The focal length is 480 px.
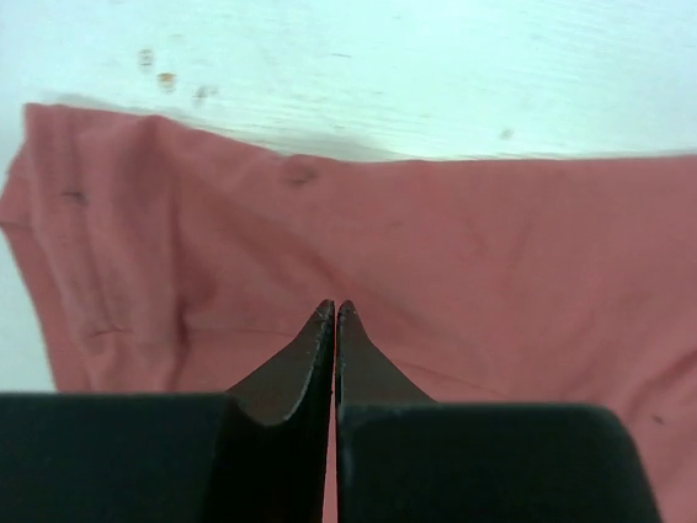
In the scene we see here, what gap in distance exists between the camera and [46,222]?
0.603 feet

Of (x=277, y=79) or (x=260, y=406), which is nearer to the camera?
(x=260, y=406)

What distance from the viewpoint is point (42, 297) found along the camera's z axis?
0.631 ft

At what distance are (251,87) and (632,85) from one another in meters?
0.15

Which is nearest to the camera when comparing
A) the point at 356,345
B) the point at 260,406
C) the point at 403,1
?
the point at 260,406

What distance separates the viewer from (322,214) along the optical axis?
0.610 feet

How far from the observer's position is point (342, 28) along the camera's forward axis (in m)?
0.18

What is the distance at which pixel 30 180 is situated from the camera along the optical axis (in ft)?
0.60

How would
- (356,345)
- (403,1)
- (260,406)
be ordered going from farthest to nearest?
(403,1)
(356,345)
(260,406)

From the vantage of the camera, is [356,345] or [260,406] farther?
[356,345]

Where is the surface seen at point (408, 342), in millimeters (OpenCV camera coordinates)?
(24, 33, 195)

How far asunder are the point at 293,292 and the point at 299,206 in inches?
1.34

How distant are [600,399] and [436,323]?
0.08 m

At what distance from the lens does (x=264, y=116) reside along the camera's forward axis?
185 mm

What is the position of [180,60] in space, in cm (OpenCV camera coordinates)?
(-6.4, -7.7, 18.2)

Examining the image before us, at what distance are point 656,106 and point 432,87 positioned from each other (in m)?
0.09

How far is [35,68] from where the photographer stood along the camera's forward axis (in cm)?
18.3

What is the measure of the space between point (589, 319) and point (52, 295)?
8.57 inches

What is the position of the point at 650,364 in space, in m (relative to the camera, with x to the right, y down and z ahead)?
(0.128, 0.044, 0.199)

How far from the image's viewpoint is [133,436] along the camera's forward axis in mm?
32

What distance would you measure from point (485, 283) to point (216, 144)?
11.9 cm

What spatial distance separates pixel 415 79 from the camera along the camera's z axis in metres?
0.18
